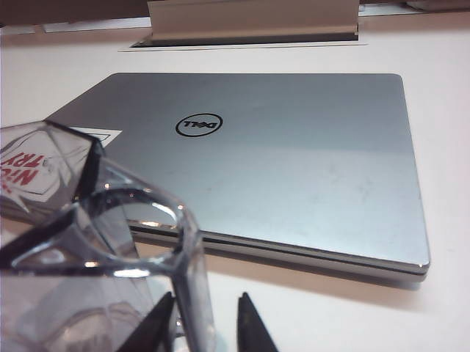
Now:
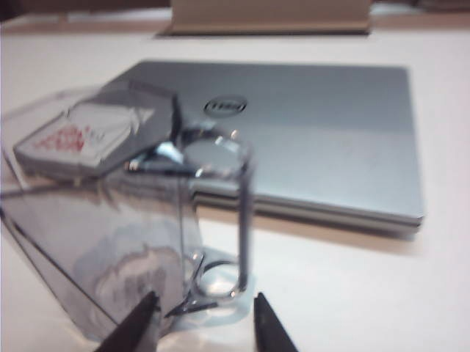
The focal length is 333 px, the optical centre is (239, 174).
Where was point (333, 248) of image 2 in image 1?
[322, 302]
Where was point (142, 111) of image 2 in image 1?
[106, 132]
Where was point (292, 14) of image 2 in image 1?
[277, 18]
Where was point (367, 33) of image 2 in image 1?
[356, 36]
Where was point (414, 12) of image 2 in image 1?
[406, 12]
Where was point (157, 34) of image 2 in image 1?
[135, 44]
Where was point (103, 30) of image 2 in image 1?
[81, 40]
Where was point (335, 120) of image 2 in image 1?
[322, 139]
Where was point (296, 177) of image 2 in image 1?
[276, 212]
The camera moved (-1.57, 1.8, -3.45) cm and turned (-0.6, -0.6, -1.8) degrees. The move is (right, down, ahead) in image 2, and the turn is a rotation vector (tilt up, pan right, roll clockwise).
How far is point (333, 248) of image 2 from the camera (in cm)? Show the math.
Match in image 1: (322, 302)
Lens distortion: small
With the camera's turn undone = (322, 302) rotated by (0.6, 0.6, 1.8) degrees = (321, 301)
Shift in y = 301 - 248 = 53 px
Pixels from centre = 301 - 174 = 127 px
Depth = (focal length * move down - pixels from centre * move ahead) / shift = (333 * 1.8 - 127 * (-3.45)) / 53 = (599.4 - (-438.15)) / 53 = 1037.55 / 53 = 19.6 cm
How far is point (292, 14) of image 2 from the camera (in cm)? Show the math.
Match in image 1: (277, 18)
Lens distortion: small
With the camera's turn undone = (277, 18) rotated by (0.6, 0.6, 1.8) degrees = (286, 15)
Shift in x = 286 - 292 = -6 px, too small to triangulate
Depth by eye: about 59.0 cm
